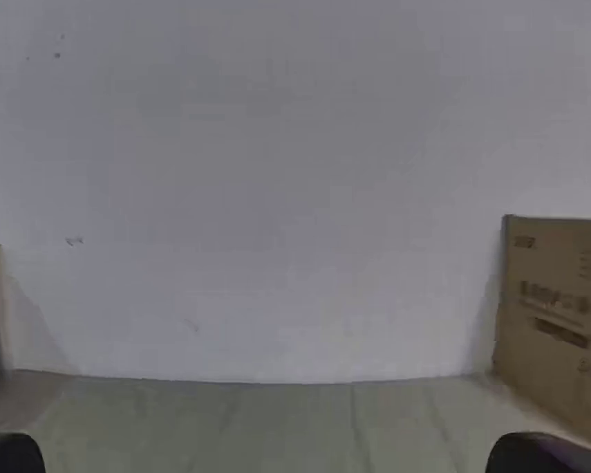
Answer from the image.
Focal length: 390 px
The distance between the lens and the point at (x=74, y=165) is 97.3 centimeters.
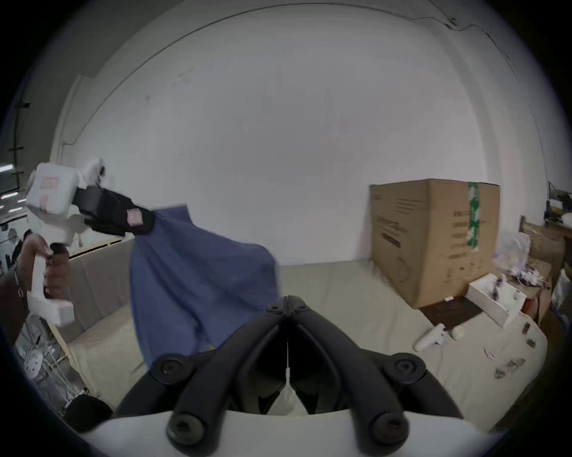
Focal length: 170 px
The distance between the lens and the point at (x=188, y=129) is 107.0 centimeters.
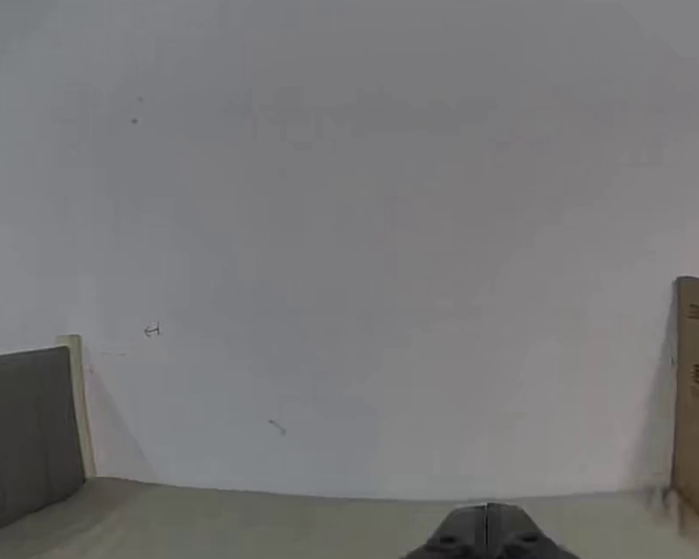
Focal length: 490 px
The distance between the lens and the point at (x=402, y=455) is 106.0 centimeters.
